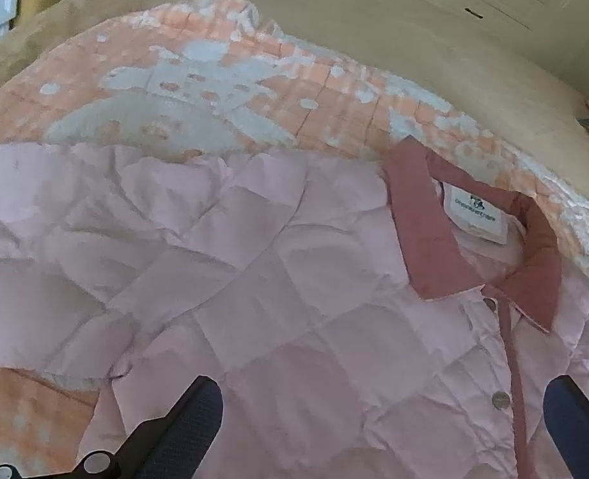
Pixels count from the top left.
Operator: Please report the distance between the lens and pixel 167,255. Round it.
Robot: The estimated depth of pixel 167,255 from the camera is 25 cm.
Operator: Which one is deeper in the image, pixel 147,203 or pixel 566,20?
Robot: When pixel 566,20 and pixel 147,203 are compared by camera distance, the farther is pixel 566,20.
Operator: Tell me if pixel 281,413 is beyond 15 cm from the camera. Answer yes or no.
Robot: Yes.
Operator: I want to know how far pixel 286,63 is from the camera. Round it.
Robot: Judging by eye, pixel 286,63 is 51 cm from the camera.
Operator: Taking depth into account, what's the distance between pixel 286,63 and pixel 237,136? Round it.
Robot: The distance of pixel 286,63 from pixel 237,136 is about 18 cm.
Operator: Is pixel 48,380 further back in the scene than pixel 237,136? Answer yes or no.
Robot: No.
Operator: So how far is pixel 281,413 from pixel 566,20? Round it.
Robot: The real-world distance between pixel 281,413 and pixel 566,20 is approximately 278 cm.
